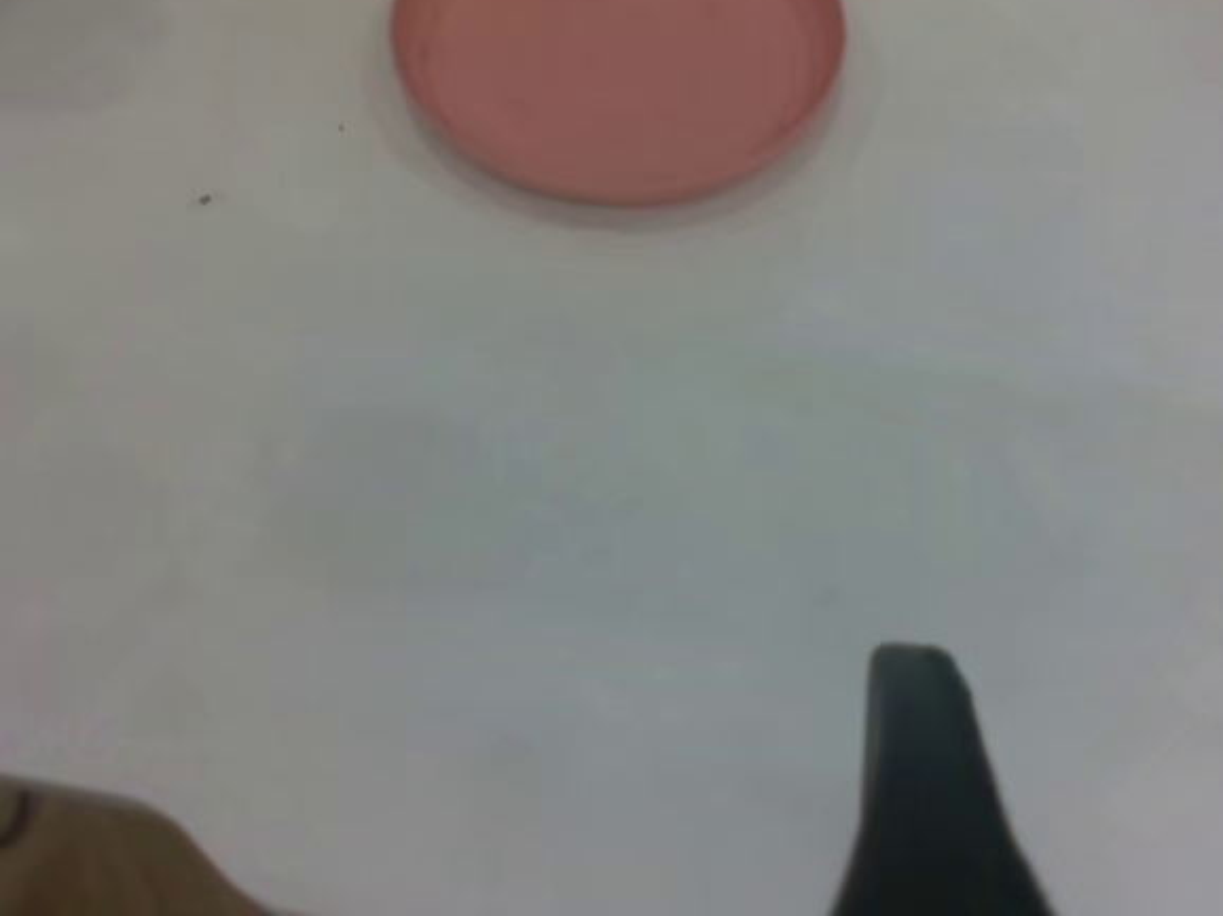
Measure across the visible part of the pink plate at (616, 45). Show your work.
True span ≈ 19.9 cm
Edges: (394, 52), (841, 52)
Span in the image = 841 - 394 = 447 px
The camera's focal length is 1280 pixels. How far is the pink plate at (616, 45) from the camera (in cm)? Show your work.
Distance = focal length × true span / span in the image = 1280 × 19.9 / 447 = 57.0 cm
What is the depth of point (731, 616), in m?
0.459
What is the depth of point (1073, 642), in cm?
45.6
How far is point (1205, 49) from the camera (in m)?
0.605
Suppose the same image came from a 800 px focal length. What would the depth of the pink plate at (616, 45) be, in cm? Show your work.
Distance = focal length × true span / span in the image = 800 × 19.9 / 447 = 35.6 cm
